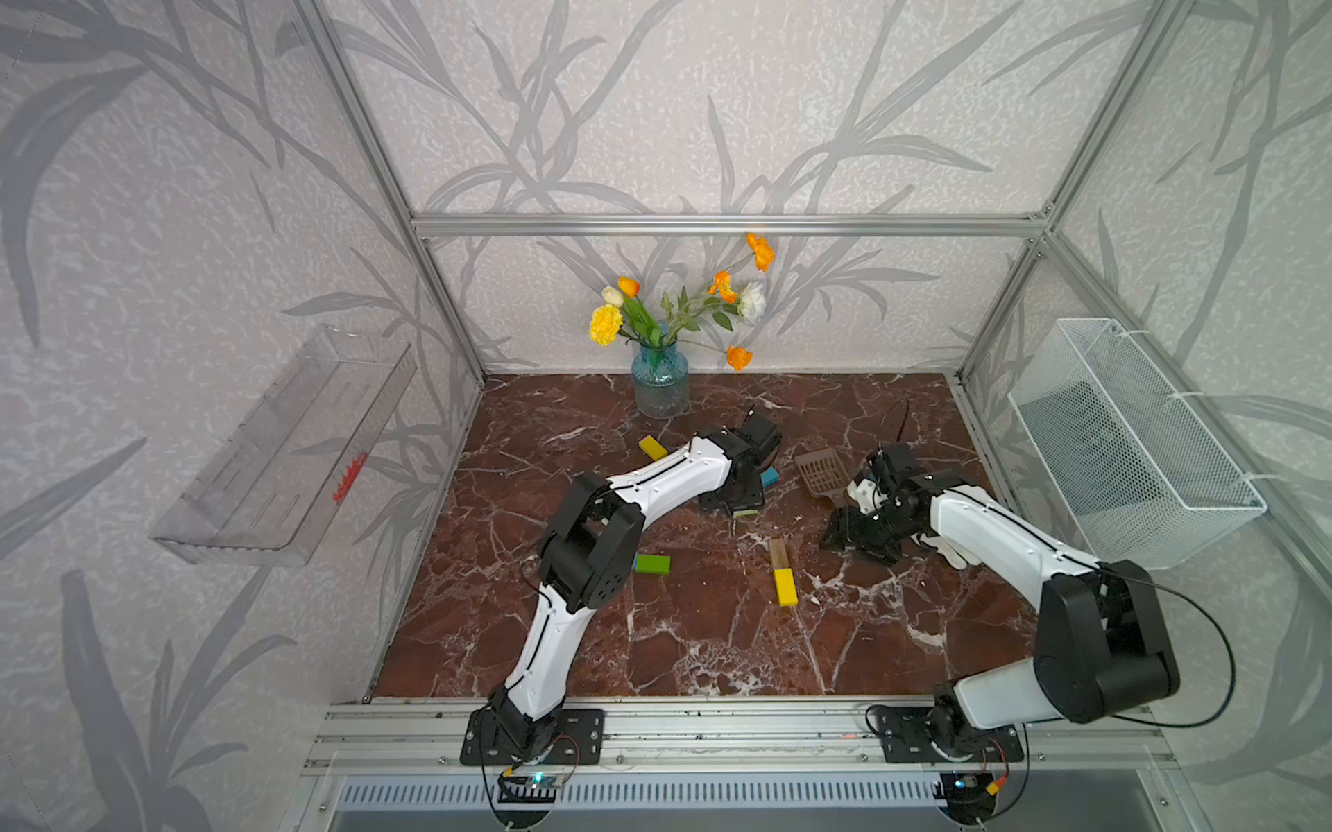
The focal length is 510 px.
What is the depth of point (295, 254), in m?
0.721
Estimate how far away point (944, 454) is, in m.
1.091
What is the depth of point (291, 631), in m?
0.715
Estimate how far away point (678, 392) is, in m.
1.150
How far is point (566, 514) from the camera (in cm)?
56.2
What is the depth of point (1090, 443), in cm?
100.2
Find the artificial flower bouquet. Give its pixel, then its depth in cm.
(617, 317), 92.4 cm
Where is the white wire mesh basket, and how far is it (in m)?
(1164, 500), 0.609 m
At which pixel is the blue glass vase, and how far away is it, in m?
(660, 376), 1.059 m
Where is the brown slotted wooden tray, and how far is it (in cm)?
(825, 475), 105.2 cm
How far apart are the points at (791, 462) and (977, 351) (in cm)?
53.9
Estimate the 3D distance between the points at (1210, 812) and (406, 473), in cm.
136.8
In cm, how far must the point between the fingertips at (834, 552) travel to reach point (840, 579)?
7.2
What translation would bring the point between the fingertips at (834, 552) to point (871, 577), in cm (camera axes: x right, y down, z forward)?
7.5, 5.5, 3.6
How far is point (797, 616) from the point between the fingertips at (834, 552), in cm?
12.7
